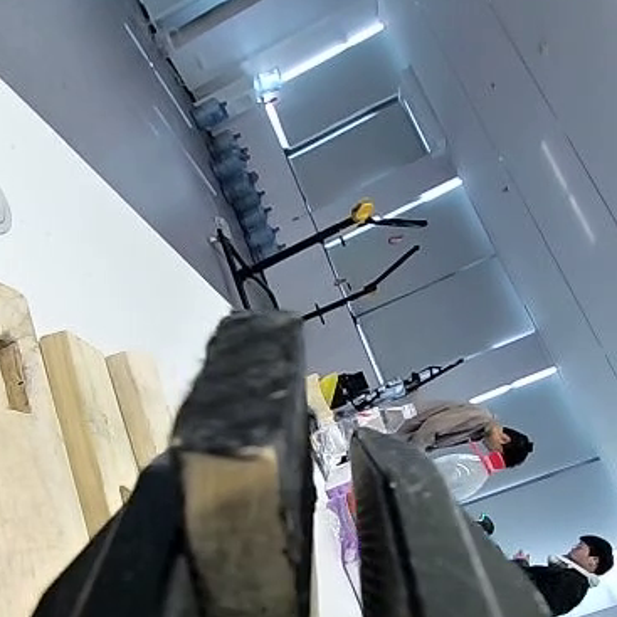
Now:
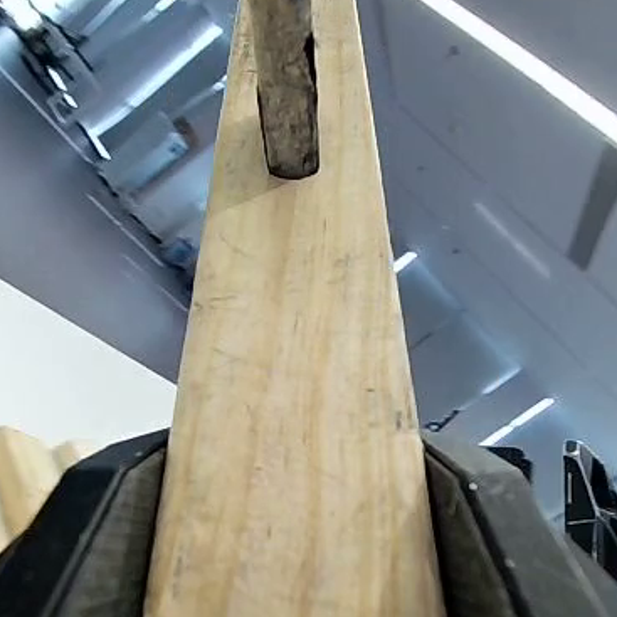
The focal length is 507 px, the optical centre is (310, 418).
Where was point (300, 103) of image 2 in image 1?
moved
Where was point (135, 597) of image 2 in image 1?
on the gripper
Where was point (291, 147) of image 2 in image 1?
moved
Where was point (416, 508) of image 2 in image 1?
moved
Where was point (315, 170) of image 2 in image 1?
moved
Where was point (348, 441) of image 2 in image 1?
moved
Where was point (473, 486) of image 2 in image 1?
on the gripper
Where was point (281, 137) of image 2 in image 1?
moved
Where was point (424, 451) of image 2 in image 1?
on the gripper
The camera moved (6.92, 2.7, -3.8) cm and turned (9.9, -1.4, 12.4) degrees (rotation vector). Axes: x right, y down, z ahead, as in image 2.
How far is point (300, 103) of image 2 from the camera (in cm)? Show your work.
Same point in image 1: it moved, so can't triangulate
Depth by eye: about 10.6 cm
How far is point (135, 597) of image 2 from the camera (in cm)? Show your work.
Same point in image 1: it moves with the camera, so can't triangulate
Depth by eye: about 6.8 cm
